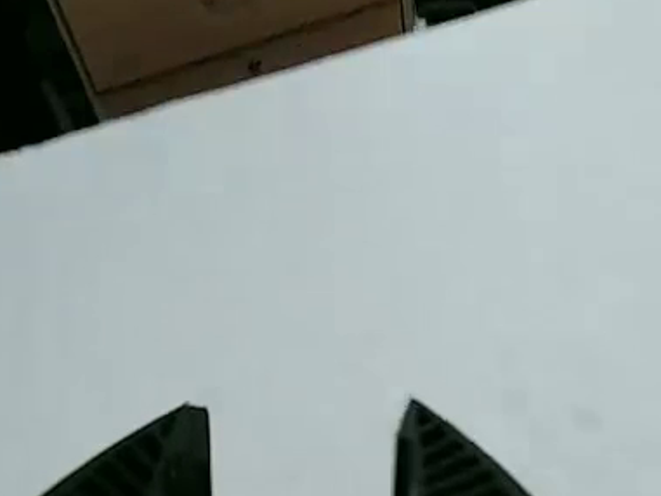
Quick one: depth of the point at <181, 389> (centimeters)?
28.9cm

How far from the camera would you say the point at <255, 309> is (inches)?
12.2in

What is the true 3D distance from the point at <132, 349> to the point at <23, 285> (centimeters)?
6.9cm

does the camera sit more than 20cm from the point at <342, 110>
Yes

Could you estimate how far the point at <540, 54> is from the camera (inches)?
15.9in

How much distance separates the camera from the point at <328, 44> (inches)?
56.0in

